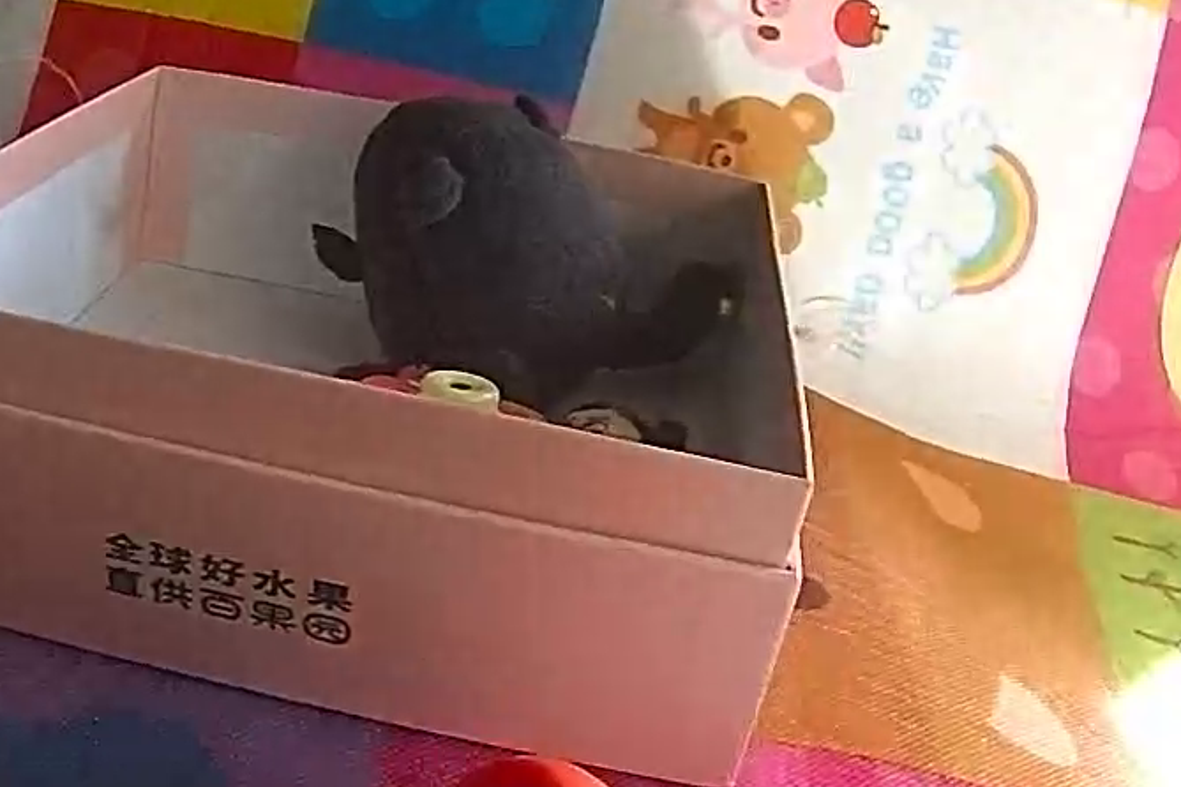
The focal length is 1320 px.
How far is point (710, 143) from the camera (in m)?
0.443
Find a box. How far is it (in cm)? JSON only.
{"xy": [67, 415], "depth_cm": 21.2}
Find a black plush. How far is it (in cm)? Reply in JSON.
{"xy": [489, 256], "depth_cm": 31.8}
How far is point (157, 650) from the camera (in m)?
0.235
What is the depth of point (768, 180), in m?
0.448
